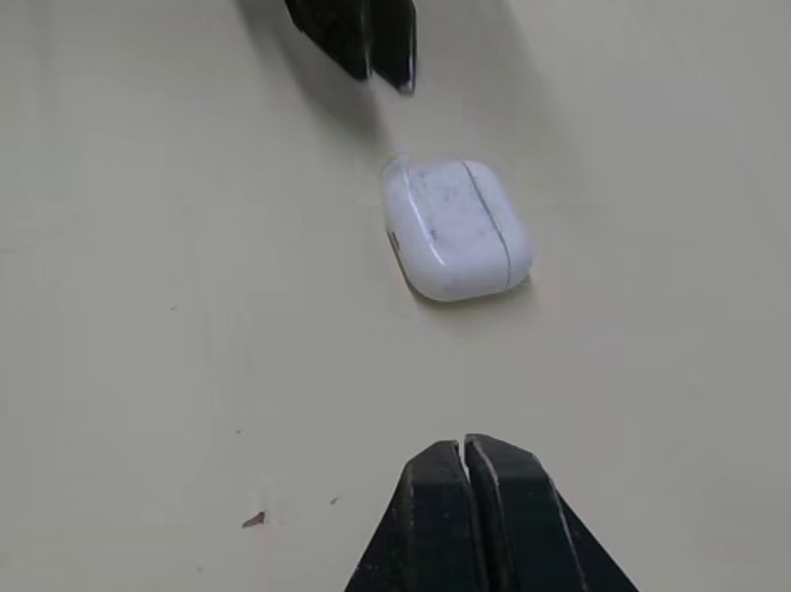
> How far should the jaws open to grab the small white plastic earbud case? Answer in a sentence.
I'd estimate 4.3 centimetres.
